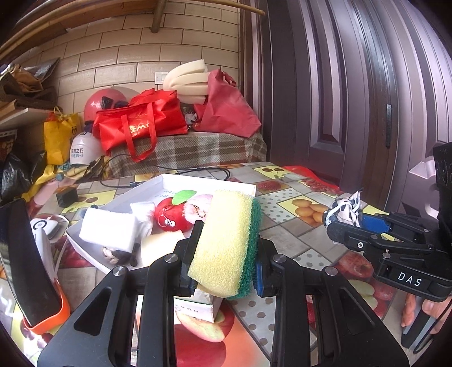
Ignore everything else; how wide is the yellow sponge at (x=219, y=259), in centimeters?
2.3 centimeters

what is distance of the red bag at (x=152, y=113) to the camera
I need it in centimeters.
59.8 centimeters

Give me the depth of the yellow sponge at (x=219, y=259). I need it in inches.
2.8 inches

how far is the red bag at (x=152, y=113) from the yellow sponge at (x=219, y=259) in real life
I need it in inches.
26.3 inches

